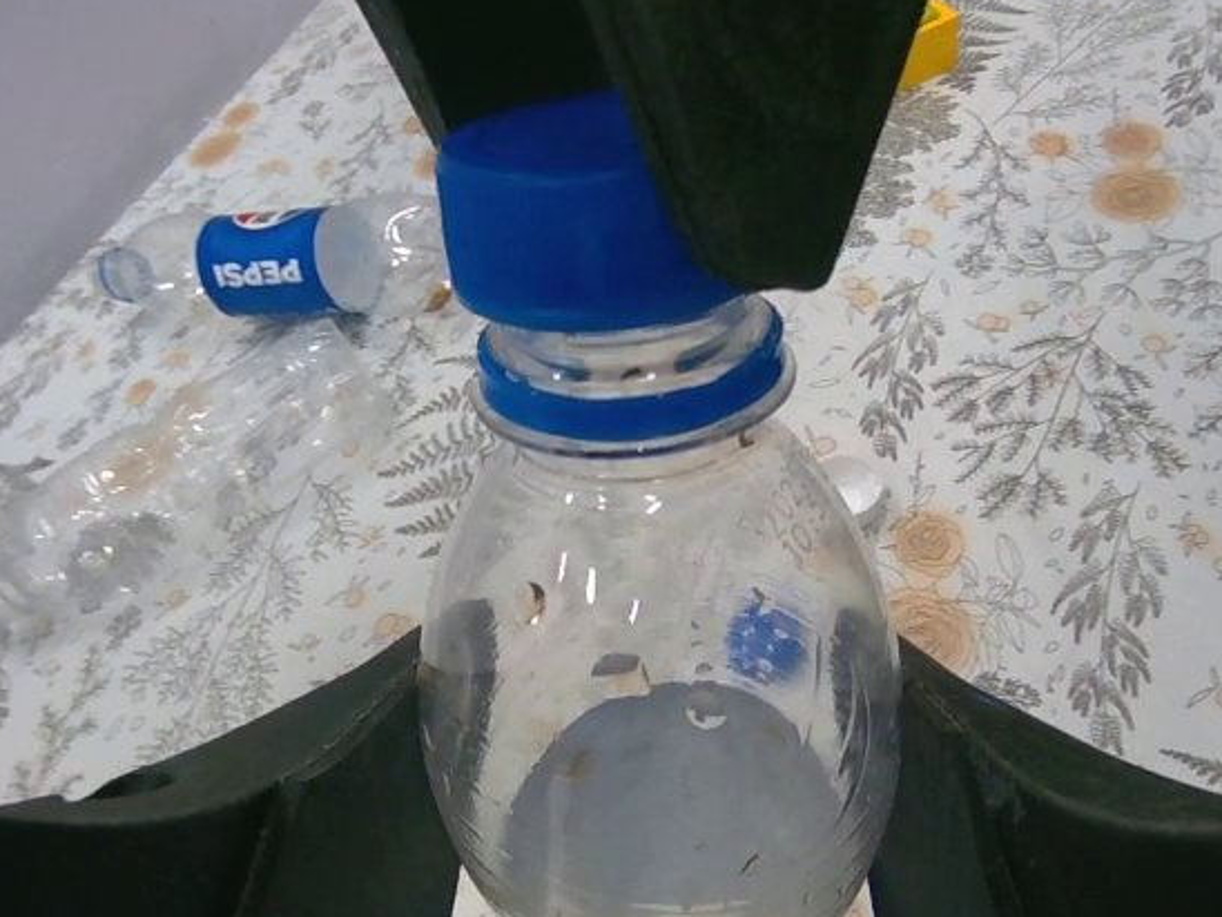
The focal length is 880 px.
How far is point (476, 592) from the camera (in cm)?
9.2
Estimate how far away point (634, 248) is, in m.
0.067
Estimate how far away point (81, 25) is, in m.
0.583
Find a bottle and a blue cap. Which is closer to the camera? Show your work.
Bottle: at (366, 255), depth ≈ 47.3 cm
Blue cap: at (565, 242), depth ≈ 6.7 cm
Depths: 6.7 < 47.3
Closer: blue cap
